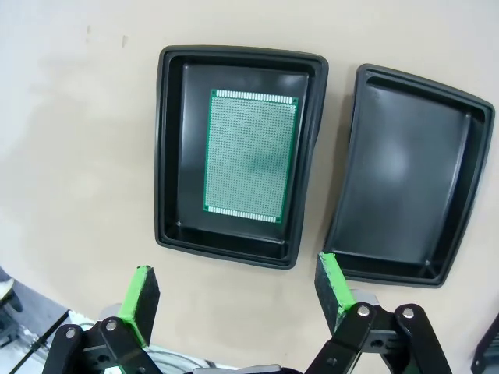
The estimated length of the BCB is 4.7 inches.
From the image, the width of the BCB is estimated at 3.1 inches.
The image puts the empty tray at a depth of 9.3 inches.
